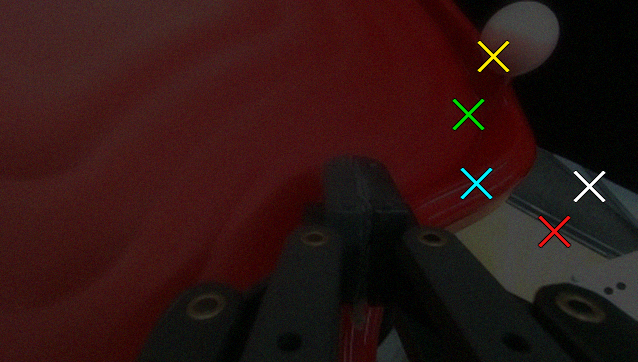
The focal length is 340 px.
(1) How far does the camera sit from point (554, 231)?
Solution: 51.3 centimetres.
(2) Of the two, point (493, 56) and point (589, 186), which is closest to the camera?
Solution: Point (493, 56).
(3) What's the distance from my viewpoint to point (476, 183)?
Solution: 13.4 centimetres.
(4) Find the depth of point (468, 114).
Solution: 17.0 centimetres.
